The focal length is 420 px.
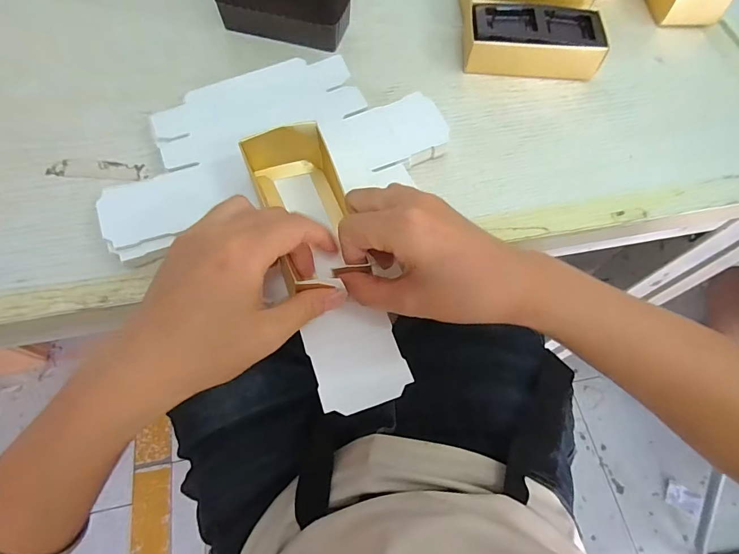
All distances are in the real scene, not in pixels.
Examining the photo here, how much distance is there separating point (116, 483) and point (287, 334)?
0.845 meters

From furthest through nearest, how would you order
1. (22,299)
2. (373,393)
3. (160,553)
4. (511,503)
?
1. (160,553)
2. (511,503)
3. (22,299)
4. (373,393)

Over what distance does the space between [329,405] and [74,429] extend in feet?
0.385

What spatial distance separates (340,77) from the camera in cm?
34.0

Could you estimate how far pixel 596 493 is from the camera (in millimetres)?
878

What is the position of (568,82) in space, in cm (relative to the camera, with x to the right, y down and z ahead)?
(17.7, -17.2, 37.0)

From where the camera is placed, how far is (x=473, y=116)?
0.350 meters

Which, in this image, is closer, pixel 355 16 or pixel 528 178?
pixel 528 178

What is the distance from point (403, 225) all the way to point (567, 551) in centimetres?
28.1

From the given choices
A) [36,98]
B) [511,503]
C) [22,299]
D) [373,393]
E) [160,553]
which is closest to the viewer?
[373,393]

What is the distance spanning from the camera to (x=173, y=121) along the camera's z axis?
319 mm

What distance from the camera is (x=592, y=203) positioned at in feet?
1.036

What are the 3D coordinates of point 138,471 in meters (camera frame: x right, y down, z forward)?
(-0.482, 0.407, 0.872)

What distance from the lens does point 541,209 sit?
1.012 feet

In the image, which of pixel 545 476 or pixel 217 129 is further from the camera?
pixel 545 476

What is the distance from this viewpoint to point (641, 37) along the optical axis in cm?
40.2

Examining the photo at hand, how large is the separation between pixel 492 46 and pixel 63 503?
0.410m

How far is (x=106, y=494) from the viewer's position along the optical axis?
0.801 m

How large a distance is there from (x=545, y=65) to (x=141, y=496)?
3.336ft

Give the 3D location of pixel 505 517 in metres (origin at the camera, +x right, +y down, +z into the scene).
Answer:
(0.091, 0.162, 0.282)

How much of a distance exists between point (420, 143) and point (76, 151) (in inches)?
10.45

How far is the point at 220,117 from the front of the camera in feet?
1.054

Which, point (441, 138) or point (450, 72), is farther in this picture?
point (450, 72)
